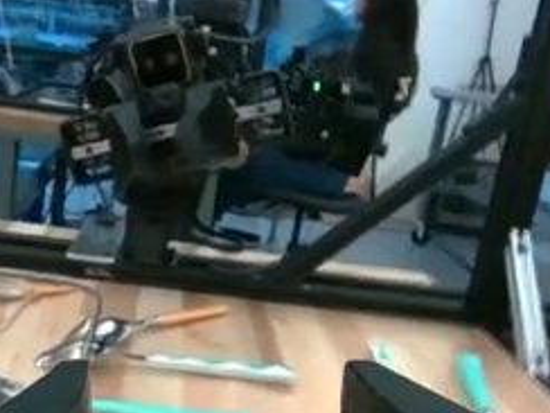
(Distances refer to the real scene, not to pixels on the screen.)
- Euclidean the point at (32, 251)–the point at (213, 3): 12.3 inches
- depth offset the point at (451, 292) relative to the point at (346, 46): -59.7 inches
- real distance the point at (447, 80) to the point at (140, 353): 173.7 inches
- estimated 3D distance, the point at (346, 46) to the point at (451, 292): 64.0 inches
